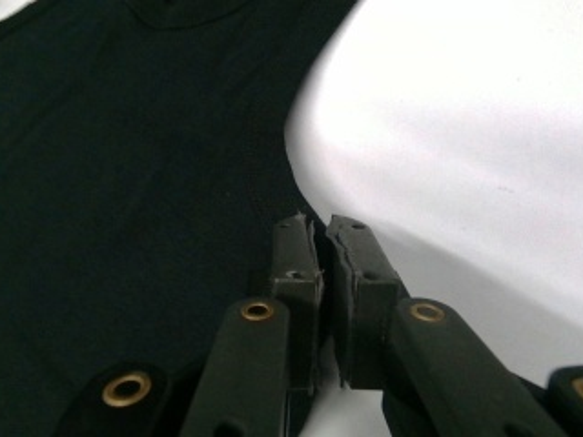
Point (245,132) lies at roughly 15.9 centimeters from the camera.
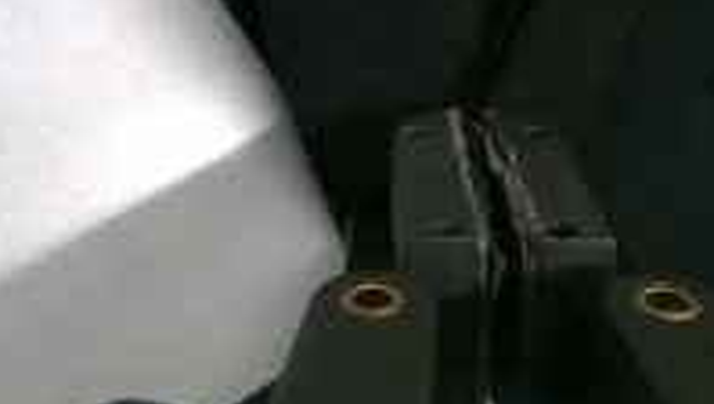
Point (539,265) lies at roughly 7.5 centimeters from the camera.
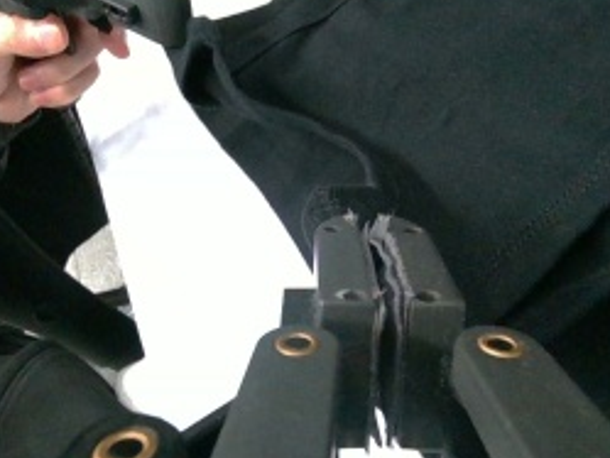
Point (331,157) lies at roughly 21.7 centimeters from the camera.
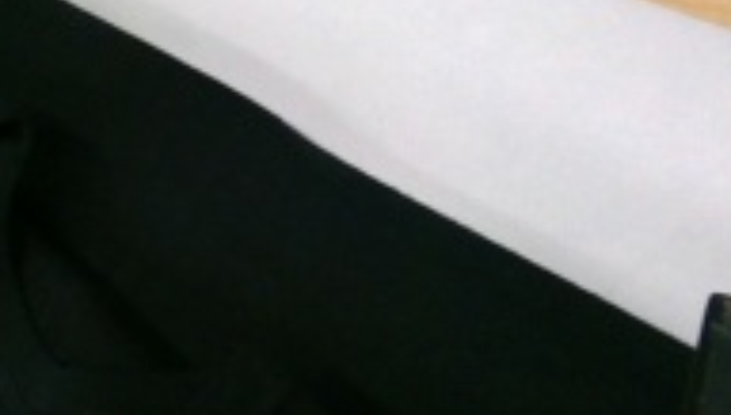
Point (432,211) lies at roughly 22.8 centimeters from the camera.
